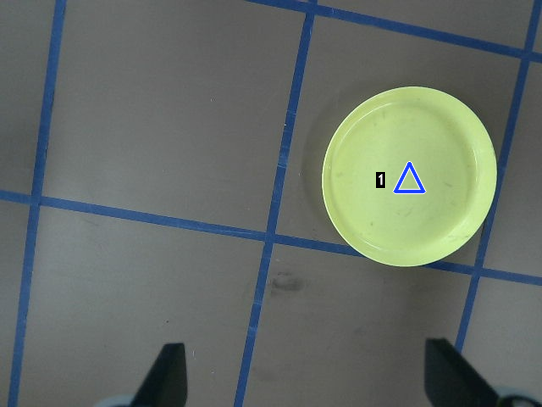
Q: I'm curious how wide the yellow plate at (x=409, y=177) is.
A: The yellow plate at (x=409, y=177): about 18.5 cm.
